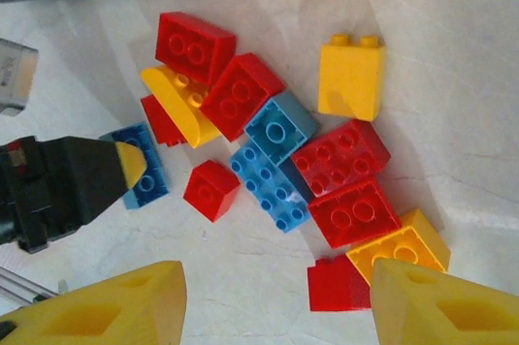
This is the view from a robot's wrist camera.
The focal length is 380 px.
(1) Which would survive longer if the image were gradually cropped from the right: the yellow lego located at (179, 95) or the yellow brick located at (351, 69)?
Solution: The yellow lego
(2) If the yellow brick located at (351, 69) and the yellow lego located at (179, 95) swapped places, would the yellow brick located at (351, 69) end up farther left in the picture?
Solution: Yes
